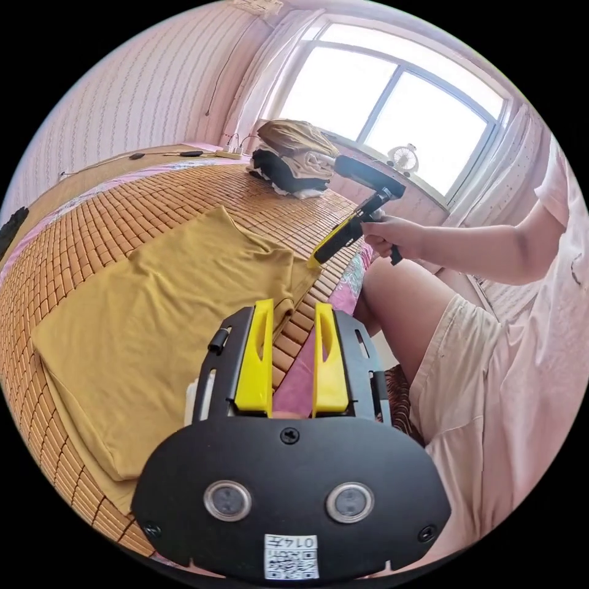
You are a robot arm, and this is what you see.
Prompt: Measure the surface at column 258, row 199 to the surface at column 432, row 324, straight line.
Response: 581 mm

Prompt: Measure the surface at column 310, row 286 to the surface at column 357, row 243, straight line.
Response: 323 mm

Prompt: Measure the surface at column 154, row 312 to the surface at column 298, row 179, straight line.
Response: 601 mm

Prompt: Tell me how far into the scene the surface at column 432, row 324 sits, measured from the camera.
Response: 250 mm

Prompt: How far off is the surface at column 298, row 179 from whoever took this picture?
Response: 532 mm

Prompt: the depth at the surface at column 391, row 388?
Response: 288 mm

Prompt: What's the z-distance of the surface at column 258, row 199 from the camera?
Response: 502 mm

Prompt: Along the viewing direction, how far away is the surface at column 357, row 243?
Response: 530 mm

